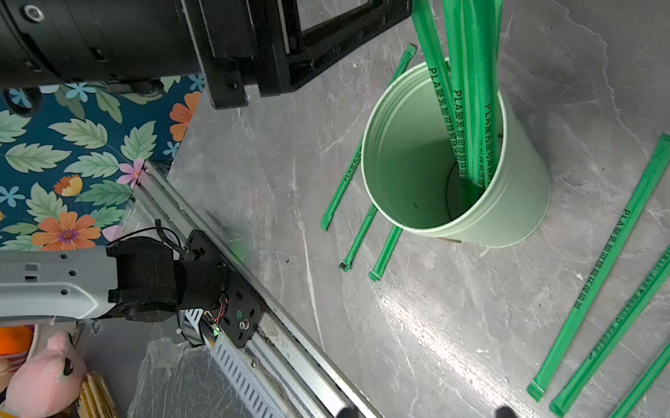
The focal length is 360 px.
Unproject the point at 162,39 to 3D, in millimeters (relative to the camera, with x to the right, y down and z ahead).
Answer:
(-67, -64, 168)

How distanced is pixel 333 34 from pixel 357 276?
0.292 m

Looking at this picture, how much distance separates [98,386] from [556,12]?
0.896m

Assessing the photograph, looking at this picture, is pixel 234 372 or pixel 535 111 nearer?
pixel 535 111

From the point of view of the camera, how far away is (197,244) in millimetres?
630

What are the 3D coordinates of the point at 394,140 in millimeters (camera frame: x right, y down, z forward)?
(47, -49, 273)

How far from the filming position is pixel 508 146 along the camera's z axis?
19.4 centimetres

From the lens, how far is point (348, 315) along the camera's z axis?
0.432 metres

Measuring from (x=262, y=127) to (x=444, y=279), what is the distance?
1.180 ft

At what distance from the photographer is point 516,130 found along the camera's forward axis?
8.07 inches

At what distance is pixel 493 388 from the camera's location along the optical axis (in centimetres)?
31.2

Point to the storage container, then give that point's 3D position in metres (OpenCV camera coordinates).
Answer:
[512,198], at (0.118, -0.007, 0.221)

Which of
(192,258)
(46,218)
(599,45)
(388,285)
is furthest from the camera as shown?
(46,218)

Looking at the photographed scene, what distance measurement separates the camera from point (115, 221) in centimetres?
81.9

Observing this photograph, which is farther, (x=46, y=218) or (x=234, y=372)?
(x=46, y=218)

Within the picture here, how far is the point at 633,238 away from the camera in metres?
0.254

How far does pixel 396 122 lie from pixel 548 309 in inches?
8.02

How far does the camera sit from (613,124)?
0.276 meters
